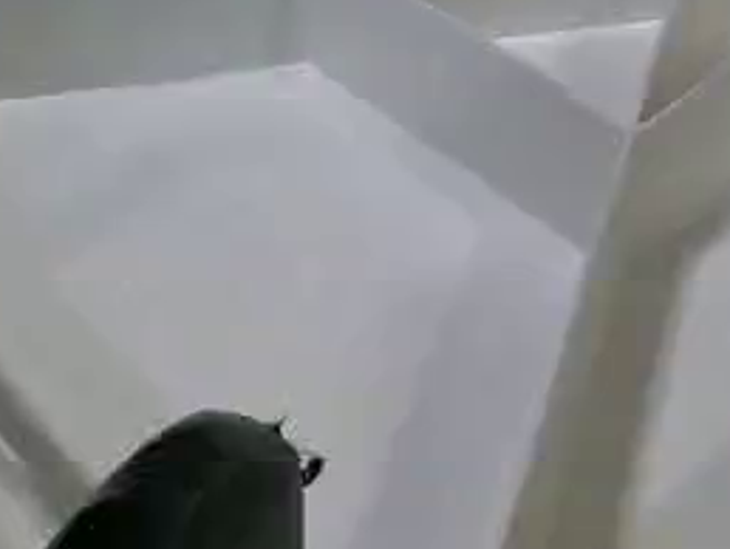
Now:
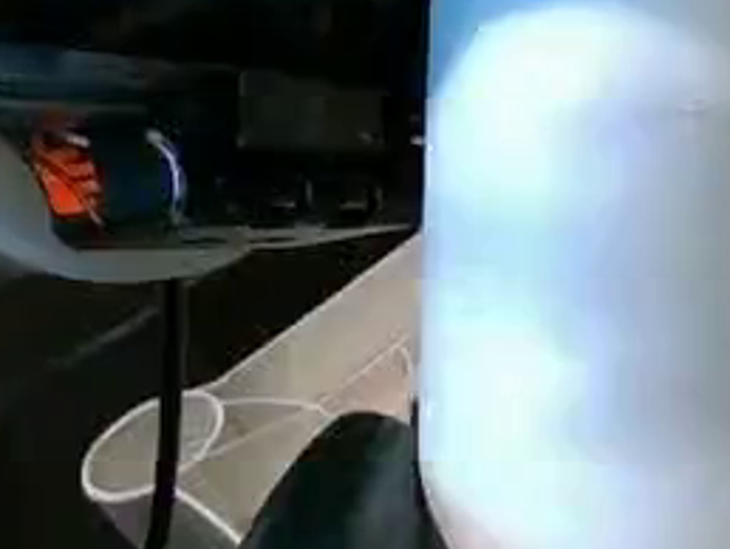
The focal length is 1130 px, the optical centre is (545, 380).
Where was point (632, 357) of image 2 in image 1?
out of view
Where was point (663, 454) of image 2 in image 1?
out of view
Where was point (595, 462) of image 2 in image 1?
out of view
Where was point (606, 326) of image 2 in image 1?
out of view
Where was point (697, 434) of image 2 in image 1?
out of view
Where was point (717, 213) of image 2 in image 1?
out of view
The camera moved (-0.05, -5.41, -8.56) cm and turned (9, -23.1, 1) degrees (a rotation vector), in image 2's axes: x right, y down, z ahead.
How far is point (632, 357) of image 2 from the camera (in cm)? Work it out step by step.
Match in image 1: out of view, so can't triangulate
Depth by eye ≈ 8.4 cm
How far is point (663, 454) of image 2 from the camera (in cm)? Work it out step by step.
Match in image 1: out of view, so can't triangulate
Depth by eye ≈ 8.4 cm
